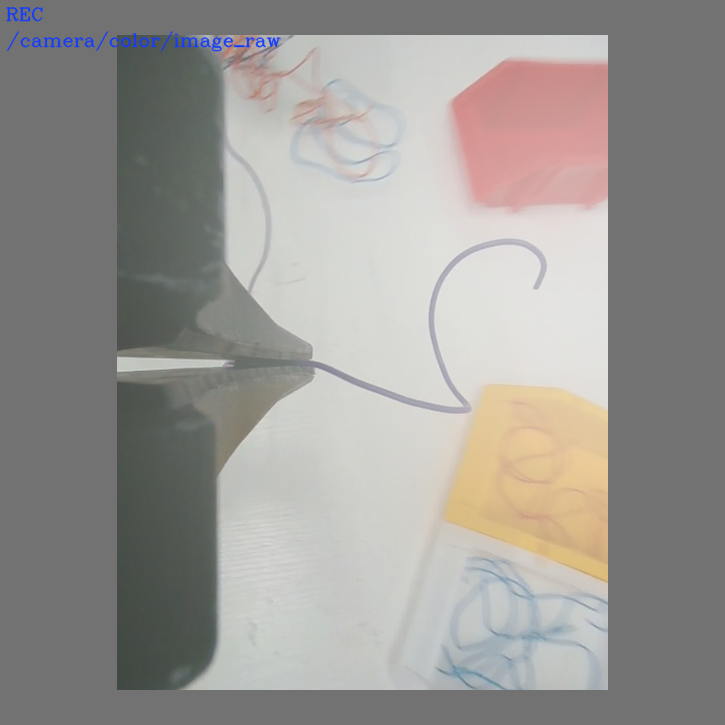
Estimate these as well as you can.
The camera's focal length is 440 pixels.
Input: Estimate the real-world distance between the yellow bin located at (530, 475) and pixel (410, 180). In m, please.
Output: 0.318 m
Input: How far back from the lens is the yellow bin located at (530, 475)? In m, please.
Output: 0.395 m
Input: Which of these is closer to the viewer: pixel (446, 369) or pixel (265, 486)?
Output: pixel (265, 486)
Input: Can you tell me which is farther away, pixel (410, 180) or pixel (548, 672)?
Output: pixel (410, 180)
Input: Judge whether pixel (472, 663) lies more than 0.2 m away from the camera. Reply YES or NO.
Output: YES
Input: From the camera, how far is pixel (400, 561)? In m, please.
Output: 0.363 m
